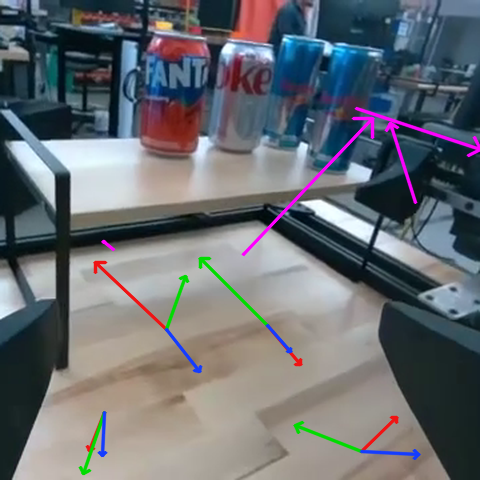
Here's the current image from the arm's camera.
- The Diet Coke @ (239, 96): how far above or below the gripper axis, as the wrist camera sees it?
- up by 1.8 inches
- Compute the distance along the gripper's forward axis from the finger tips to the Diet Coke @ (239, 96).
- 17.0 inches
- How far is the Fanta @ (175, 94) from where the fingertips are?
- 14.9 inches
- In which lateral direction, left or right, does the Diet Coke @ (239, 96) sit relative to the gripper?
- right
